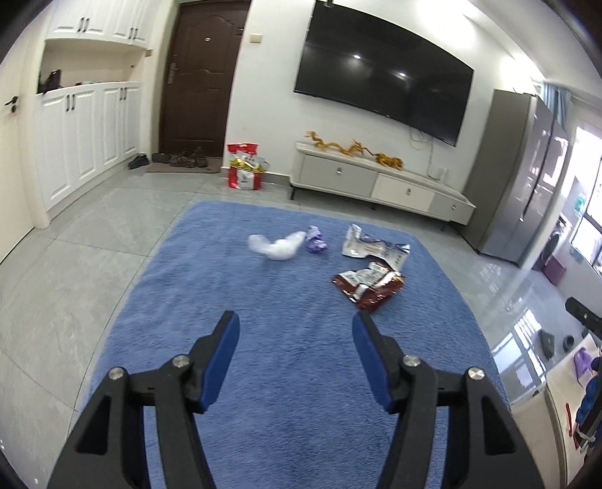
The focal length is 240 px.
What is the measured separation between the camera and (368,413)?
204 mm

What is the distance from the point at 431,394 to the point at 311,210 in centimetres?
167.2

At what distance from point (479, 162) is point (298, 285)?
254.6 centimetres

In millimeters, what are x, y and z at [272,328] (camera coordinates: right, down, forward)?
(-36, 106, 283)

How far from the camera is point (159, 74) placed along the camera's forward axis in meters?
1.71

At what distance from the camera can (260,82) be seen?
152.7cm

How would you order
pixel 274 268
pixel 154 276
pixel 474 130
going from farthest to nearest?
pixel 474 130 > pixel 274 268 > pixel 154 276

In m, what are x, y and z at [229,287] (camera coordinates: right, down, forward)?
(-0.104, 0.061, 0.324)

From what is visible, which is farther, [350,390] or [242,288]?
[242,288]

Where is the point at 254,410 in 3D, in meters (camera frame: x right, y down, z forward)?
(-0.047, 0.167, 0.189)

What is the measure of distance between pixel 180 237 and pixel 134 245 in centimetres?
93.9

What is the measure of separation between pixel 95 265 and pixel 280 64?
6.084ft

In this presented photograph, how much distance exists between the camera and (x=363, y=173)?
1698mm

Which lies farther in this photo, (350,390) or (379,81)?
(379,81)

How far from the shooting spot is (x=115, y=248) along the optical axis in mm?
975

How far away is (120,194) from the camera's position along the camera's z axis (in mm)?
1439

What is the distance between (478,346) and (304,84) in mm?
1861

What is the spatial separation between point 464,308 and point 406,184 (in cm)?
161.0

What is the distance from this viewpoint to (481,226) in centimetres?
179.5

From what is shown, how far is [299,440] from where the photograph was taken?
170mm

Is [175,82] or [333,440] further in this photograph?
[175,82]

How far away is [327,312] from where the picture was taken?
325 mm

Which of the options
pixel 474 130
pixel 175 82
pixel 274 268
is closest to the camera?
pixel 274 268
